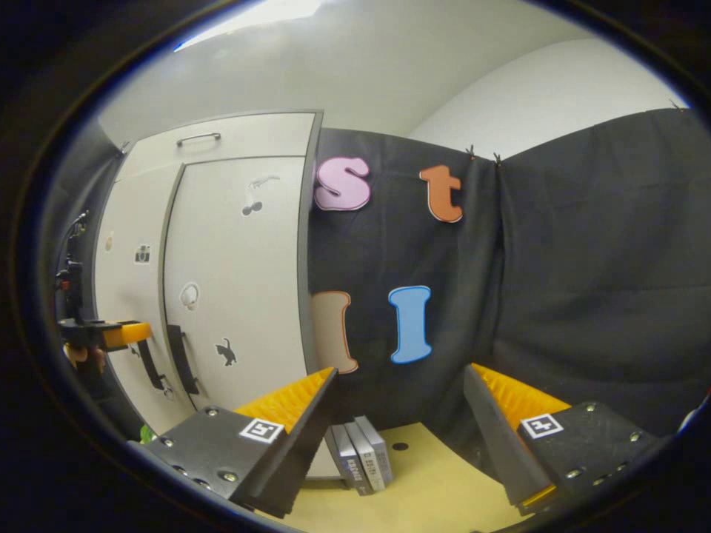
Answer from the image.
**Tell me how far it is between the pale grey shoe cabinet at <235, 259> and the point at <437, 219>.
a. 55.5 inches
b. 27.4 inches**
b.

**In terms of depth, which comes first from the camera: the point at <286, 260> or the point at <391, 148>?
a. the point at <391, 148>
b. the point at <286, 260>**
b.

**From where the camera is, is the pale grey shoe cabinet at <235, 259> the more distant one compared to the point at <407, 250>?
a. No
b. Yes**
a.

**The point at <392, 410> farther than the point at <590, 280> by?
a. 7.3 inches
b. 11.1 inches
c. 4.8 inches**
b.

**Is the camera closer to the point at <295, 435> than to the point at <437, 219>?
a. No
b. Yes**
b.

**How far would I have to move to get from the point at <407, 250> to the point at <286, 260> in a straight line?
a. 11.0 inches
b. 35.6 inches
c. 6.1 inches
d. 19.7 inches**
d.

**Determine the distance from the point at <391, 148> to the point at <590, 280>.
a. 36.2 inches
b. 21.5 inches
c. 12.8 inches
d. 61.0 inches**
a.

